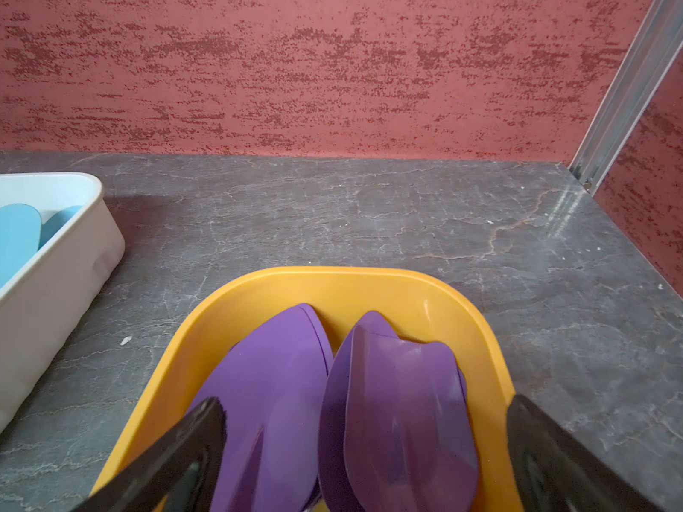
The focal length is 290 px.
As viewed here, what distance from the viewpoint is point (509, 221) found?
30.5 centimetres

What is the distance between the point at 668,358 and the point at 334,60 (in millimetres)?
426

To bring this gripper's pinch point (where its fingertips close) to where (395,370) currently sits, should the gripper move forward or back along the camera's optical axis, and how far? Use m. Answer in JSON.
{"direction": "forward", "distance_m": 0.066}

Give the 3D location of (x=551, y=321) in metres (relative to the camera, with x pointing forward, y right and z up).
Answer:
(0.219, 0.168, -0.049)

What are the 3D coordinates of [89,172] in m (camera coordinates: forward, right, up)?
(0.411, -0.338, 0.106)

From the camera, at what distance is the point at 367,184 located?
14.32 inches

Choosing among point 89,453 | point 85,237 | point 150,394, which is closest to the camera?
point 150,394

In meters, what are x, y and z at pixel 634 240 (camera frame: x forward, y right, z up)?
(0.340, 0.375, 0.019)

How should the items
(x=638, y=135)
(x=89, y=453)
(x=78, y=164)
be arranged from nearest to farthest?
(x=89, y=453) < (x=638, y=135) < (x=78, y=164)

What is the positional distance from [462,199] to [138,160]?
0.448m

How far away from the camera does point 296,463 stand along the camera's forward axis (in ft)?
0.461

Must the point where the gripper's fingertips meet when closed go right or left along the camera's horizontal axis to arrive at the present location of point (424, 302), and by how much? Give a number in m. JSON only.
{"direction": "right", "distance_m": 0.044}

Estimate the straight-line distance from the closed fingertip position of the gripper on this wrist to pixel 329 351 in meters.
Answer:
0.077

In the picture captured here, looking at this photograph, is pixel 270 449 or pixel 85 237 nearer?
pixel 270 449

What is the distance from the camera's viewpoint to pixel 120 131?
1.524 ft

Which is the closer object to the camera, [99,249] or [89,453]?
[89,453]

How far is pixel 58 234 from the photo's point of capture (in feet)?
0.702

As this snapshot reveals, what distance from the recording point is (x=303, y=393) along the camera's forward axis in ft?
0.524

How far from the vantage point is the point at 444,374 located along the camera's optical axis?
0.538ft

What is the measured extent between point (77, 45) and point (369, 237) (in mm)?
445

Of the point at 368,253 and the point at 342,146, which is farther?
the point at 342,146

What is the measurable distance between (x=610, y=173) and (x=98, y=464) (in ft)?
1.960

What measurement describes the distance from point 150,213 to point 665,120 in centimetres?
59.8

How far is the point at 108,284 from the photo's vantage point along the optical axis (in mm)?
271

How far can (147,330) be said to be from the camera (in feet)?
0.772

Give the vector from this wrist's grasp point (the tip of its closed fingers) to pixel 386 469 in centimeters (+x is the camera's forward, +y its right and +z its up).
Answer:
(3.5, 1.3, -4.1)

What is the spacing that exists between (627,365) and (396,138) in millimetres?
351
